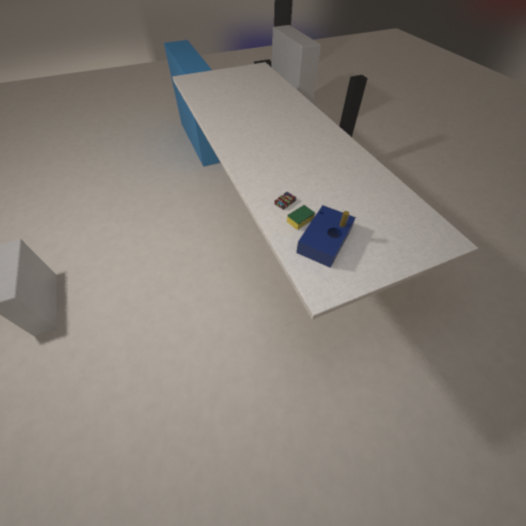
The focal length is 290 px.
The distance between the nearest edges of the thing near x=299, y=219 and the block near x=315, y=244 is 0.6 inches.
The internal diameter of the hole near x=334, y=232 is 2.0 inches.
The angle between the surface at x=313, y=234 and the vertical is 90°.
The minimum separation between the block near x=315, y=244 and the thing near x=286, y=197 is 5.0 inches.
